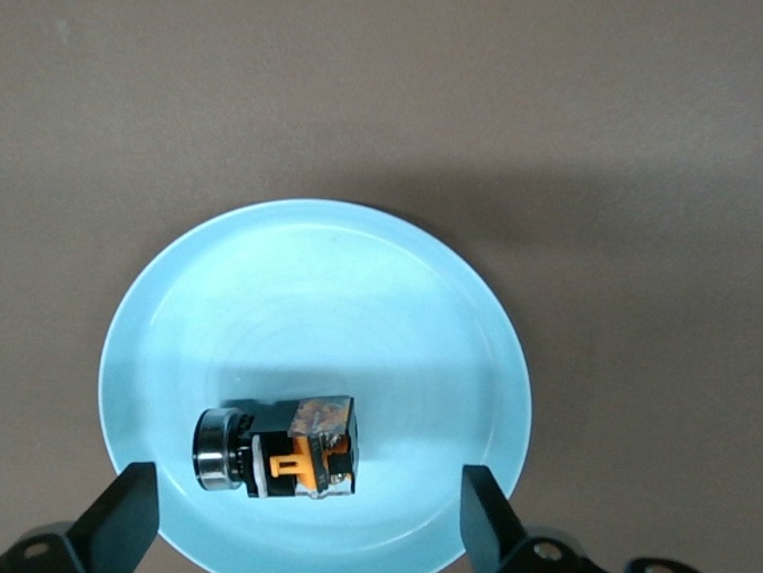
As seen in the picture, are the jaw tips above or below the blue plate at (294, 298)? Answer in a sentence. In the picture, the jaw tips are below the blue plate at (294, 298).
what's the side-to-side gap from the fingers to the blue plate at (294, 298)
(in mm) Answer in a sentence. I need to move sideways to line up with the blue plate at (294, 298), and the move is 10 millimeters to the left.
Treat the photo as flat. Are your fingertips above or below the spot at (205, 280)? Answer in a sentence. In the photo, the fingertips are below the spot at (205, 280).
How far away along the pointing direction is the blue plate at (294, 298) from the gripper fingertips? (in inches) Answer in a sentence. In the gripper's forward direction, the gap from the tips to the blue plate at (294, 298) measures 2.6 inches.
